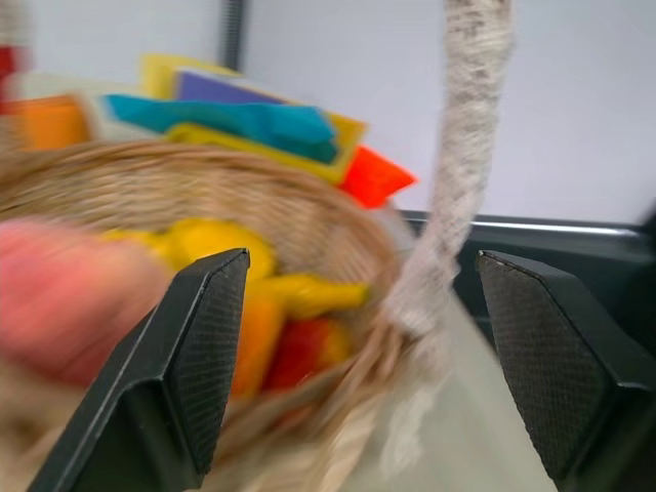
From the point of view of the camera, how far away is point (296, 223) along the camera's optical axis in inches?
10.82

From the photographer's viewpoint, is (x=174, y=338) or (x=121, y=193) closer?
(x=174, y=338)

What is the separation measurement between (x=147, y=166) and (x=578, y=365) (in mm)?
253

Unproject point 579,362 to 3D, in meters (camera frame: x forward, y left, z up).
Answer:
(0.063, -0.041, -0.018)

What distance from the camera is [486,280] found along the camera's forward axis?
10.1 cm

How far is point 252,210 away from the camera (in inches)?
10.77

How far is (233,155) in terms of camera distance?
0.871ft

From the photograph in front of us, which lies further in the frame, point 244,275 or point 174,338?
point 244,275

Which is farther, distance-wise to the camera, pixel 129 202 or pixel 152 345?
pixel 129 202

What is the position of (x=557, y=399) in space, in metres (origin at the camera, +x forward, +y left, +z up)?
(0.069, -0.040, -0.026)

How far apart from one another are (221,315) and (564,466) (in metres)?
0.067

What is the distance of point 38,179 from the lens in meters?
0.223

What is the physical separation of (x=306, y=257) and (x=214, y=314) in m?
0.195

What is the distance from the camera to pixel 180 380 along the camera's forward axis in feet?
0.204

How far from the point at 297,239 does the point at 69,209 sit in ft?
0.451

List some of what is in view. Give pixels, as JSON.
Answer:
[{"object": "red-to-orange mango", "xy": [272, 343]}]

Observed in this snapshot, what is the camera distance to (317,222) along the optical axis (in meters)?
0.274

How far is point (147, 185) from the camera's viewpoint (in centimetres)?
25.7
